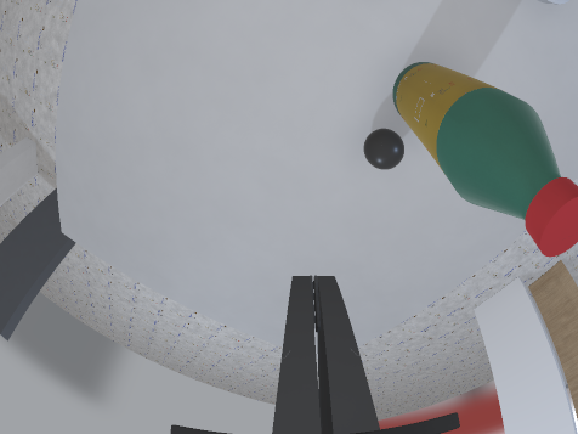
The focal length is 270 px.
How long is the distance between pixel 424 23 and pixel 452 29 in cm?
2.9

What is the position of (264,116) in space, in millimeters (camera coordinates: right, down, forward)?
(-25, -101, 260)

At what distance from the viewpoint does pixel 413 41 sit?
0.19 metres

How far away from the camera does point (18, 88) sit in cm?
104.5

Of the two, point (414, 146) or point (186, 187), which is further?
point (186, 187)

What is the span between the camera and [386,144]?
0.23 metres

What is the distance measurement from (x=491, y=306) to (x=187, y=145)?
2240 millimetres

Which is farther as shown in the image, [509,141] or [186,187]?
[186,187]

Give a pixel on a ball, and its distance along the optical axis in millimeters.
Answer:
(384, 148), 226 millimeters

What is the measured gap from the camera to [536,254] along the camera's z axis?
1.35 m

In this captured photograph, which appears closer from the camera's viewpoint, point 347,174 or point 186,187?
point 347,174

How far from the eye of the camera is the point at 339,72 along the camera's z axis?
0.22m

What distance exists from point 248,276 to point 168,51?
0.33 m

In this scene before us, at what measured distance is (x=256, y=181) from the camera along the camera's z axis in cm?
30.9

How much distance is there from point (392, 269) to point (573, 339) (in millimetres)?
2012

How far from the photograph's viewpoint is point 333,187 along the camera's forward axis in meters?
0.30

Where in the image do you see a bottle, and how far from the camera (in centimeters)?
[493, 152], 9.4 centimeters

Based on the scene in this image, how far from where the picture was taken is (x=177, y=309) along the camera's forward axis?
2.20 m

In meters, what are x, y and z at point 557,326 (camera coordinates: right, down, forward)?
(1.890, 0.790, 1.150)
